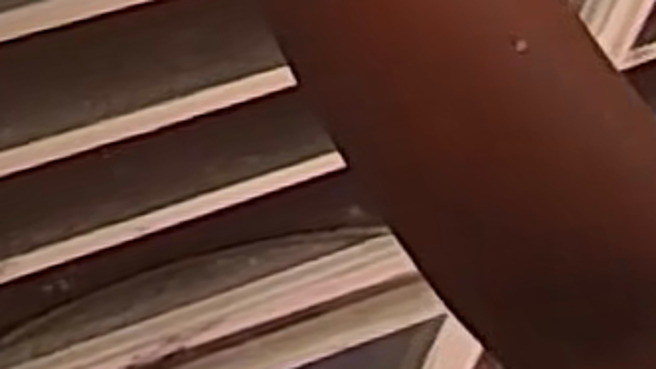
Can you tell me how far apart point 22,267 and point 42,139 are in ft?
0.296

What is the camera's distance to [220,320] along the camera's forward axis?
2.601 feet

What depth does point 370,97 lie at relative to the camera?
0.395m

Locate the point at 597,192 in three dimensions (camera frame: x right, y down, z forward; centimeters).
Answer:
(7.1, 0.2, 39.4)

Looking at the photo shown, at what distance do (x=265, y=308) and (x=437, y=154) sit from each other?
1.353 feet

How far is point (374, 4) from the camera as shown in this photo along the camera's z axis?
373mm

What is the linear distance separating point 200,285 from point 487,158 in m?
0.403

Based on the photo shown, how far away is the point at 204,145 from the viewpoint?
0.680 metres

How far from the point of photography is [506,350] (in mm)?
431

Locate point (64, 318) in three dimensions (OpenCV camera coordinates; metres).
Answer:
(-0.138, 0.071, 0.748)

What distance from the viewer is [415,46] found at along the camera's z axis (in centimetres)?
37.8

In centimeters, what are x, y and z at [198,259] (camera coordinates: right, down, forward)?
(-6.9, 4.0, 77.0)

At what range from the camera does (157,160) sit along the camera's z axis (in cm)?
67.6

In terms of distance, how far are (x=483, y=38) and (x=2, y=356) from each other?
1.405 feet

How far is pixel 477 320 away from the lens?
43.0cm

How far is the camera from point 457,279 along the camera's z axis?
0.424 meters

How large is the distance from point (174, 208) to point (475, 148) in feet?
1.108
